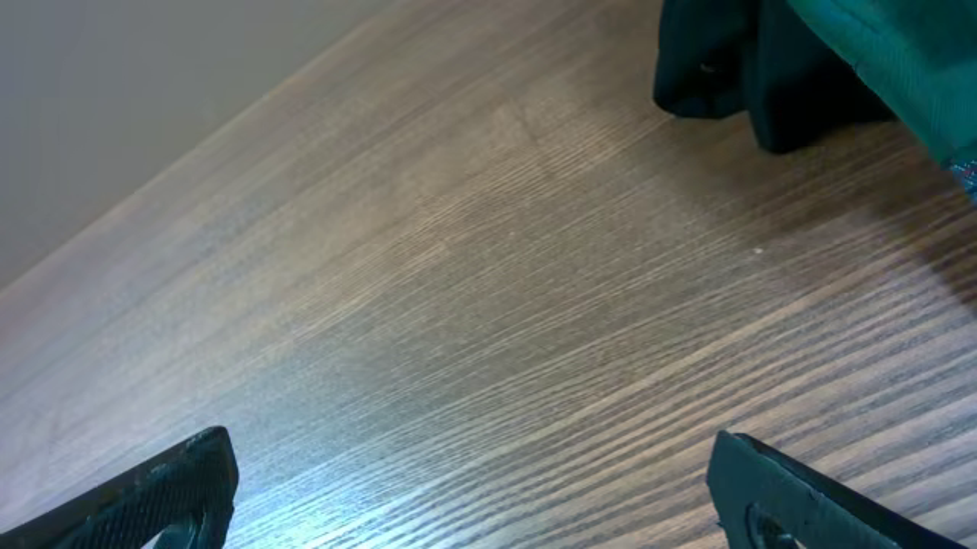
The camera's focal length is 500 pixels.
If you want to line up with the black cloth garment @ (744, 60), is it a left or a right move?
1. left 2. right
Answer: 2.
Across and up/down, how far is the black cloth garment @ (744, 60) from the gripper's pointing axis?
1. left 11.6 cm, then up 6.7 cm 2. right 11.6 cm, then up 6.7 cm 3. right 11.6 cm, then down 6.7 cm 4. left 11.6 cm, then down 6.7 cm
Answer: 2.
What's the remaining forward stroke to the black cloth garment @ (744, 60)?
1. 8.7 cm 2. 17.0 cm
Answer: 2.
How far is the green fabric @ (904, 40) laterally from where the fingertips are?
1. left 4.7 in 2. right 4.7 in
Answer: 2.
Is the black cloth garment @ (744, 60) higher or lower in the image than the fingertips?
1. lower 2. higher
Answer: 2.
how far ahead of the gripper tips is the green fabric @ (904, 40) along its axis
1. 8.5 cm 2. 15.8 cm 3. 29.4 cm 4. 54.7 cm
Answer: 1.
